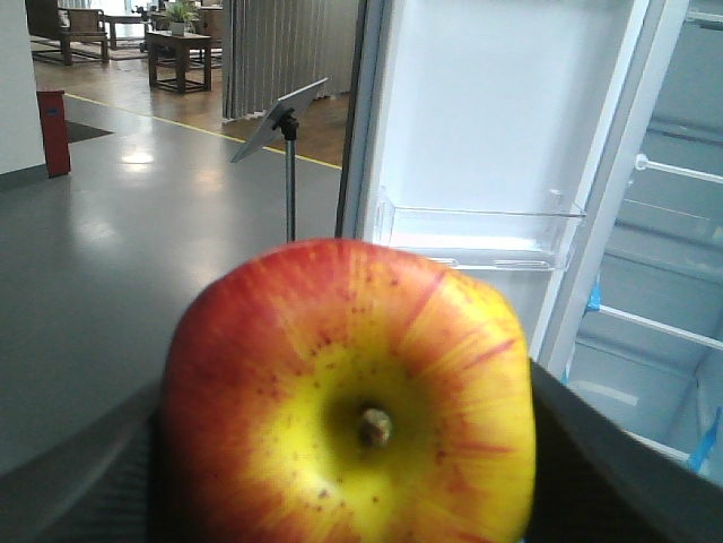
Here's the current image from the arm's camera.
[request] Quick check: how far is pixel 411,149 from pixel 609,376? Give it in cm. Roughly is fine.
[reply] Approximately 106 centimetres
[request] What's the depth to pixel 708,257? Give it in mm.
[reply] Approximately 1286 millimetres
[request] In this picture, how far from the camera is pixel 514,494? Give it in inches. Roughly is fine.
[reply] Approximately 3 inches
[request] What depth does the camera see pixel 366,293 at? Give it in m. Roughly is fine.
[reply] Approximately 0.09 metres
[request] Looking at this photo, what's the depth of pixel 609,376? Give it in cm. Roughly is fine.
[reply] Approximately 148 centimetres
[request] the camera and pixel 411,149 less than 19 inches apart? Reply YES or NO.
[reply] NO
